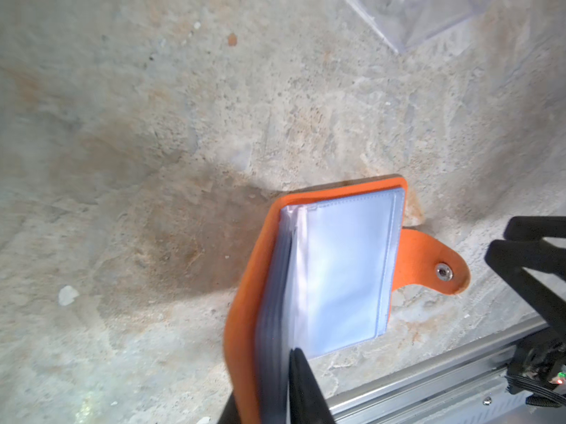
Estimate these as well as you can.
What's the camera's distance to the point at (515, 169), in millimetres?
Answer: roughly 162 millimetres
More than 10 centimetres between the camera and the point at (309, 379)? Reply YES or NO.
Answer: NO
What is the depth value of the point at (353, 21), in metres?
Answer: roughly 0.102 metres
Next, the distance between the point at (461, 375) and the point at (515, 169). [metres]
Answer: roughly 0.187 metres
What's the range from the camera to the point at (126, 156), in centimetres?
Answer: roughly 8.9 centimetres
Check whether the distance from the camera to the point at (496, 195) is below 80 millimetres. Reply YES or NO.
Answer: NO
